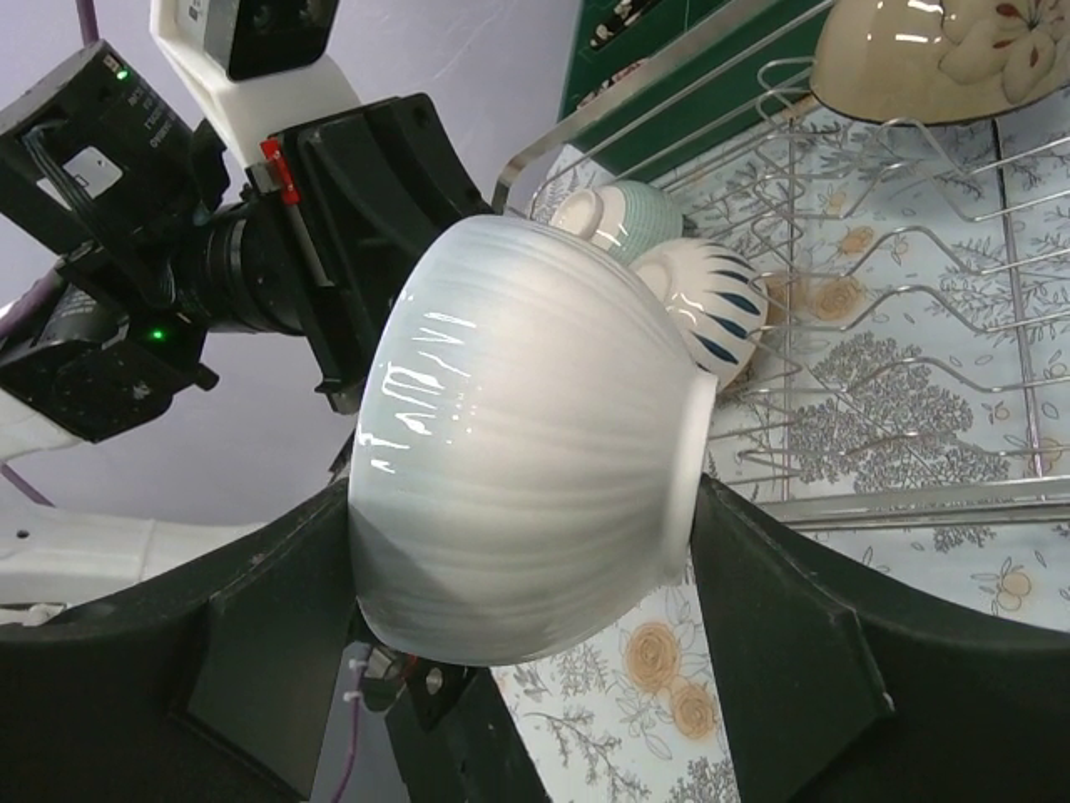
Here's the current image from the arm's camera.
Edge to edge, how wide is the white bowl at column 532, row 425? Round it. 7 centimeters.
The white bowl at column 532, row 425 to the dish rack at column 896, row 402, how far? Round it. 28 centimeters.
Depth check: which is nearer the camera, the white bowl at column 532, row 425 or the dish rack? The white bowl.
